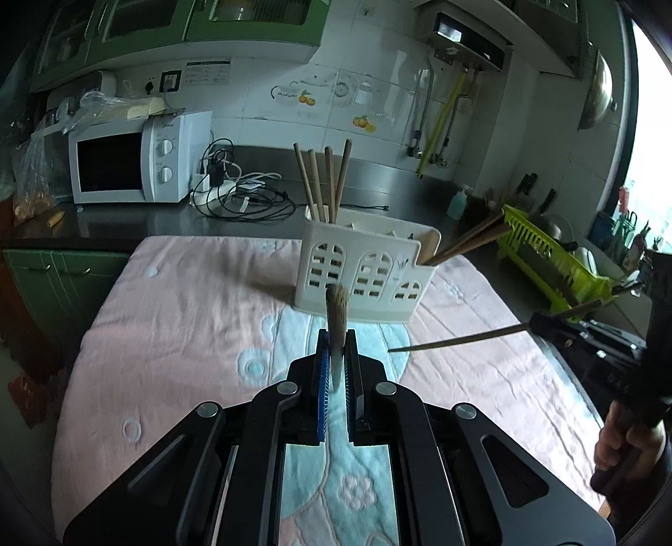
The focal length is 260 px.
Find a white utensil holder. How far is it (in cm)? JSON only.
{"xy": [367, 253], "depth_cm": 32.1}
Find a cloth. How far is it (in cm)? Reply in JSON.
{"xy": [197, 321], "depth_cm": 30.7}
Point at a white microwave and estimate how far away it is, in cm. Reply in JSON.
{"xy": [141, 160], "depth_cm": 47.3}
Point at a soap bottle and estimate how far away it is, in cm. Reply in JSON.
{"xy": [458, 203], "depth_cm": 100.3}
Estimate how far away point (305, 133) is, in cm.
89.1
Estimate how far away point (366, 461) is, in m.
0.211
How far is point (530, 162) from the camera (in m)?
0.870
